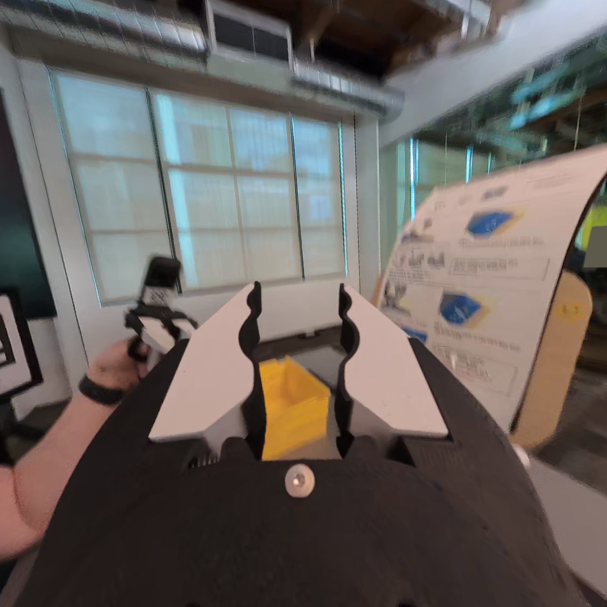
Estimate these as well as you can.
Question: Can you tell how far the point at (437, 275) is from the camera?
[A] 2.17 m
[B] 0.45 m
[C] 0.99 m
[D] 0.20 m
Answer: B

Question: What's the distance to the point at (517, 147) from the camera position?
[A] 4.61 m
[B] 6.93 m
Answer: A

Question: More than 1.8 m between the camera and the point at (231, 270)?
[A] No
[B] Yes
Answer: B

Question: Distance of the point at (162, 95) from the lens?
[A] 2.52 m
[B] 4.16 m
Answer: A

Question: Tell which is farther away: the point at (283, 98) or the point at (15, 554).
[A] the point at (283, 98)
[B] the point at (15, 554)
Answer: A

